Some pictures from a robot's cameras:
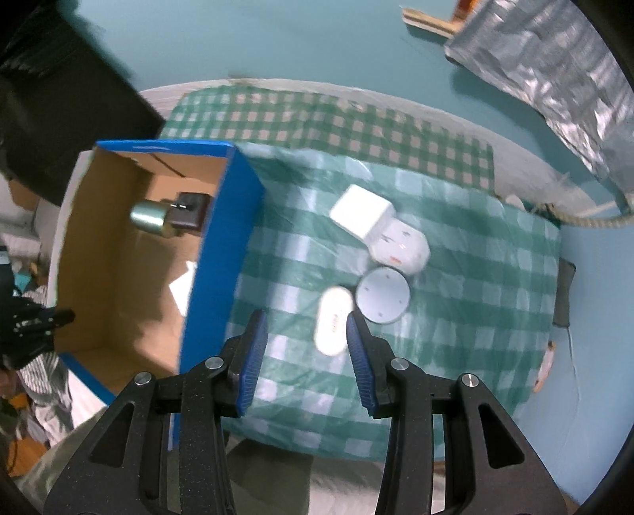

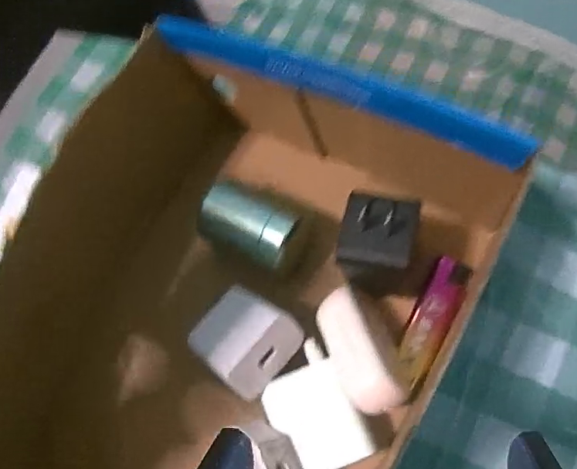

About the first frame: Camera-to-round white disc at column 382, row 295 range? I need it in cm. The camera is separated from the round white disc at column 382, row 295 by 24.1 centimeters.
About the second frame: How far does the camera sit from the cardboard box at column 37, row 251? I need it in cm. From the lens, the cardboard box at column 37, row 251 is about 25.6 centimeters away.
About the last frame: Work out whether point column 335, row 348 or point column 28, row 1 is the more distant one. Comparing point column 335, row 348 with point column 28, row 1, the object at greater depth is point column 28, row 1.
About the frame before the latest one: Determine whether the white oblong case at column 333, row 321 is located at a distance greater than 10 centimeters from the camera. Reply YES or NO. YES
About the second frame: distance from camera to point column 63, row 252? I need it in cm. The z-distance from the camera to point column 63, row 252 is 27.6 centimeters.
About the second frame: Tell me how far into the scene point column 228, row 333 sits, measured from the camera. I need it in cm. The range from the camera to point column 228, row 333 is 25.9 centimeters.
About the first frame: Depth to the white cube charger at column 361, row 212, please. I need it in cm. Looking through the camera, the white cube charger at column 361, row 212 is about 24.2 centimeters away.
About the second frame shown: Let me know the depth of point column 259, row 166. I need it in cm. Seen from the camera, point column 259, row 166 lies at a depth of 33.7 centimeters.
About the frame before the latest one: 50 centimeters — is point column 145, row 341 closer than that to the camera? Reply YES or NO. YES
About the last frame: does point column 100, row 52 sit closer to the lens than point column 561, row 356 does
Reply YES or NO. NO
